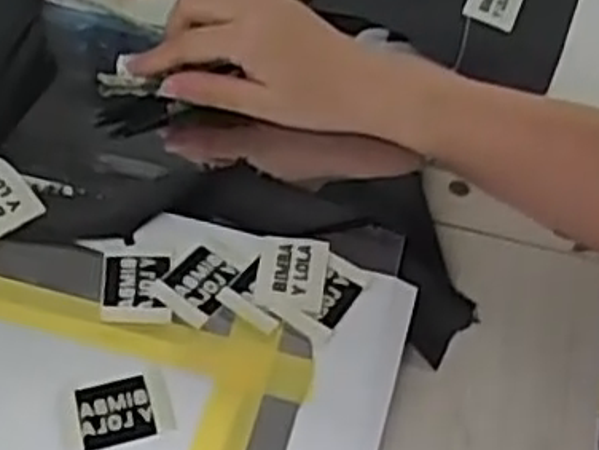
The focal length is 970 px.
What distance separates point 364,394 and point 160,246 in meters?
0.13

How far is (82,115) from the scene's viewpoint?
57.7 cm

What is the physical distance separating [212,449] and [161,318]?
7.3 centimetres

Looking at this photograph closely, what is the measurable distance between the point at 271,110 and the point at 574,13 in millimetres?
292

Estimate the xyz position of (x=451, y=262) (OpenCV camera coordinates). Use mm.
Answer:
(84, 21, 539)

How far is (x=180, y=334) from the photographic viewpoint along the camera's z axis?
1.543 feet

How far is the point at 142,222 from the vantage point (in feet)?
1.68

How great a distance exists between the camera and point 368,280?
0.50 m

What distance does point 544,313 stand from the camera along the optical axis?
524 millimetres

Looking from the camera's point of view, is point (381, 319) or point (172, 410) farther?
point (381, 319)

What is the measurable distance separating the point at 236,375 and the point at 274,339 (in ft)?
0.09

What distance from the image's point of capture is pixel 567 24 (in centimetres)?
72.4

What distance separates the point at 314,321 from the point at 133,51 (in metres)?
0.23

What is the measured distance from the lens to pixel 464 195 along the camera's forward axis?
58.0 cm

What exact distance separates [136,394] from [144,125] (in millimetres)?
189

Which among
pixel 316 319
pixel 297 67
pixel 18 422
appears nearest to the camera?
pixel 18 422

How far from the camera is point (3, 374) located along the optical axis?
0.45 meters

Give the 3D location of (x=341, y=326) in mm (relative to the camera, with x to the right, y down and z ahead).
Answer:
(21, 50, 479)

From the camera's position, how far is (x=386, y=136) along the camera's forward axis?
22.15 inches

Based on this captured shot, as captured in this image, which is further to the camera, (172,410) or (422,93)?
(422,93)

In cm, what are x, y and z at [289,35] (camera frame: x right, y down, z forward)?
(-0.6, -10.6, 55.5)

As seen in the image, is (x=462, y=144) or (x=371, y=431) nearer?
(x=371, y=431)

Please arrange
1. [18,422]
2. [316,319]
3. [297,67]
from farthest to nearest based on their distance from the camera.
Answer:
[297,67], [316,319], [18,422]
